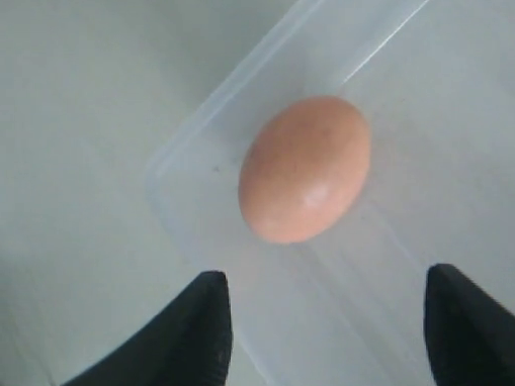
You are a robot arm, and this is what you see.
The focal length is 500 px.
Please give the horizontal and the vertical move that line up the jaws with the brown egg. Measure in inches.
0.2 inches left; 0.6 inches up

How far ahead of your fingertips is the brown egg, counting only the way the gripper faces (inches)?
approx. 2.1 inches

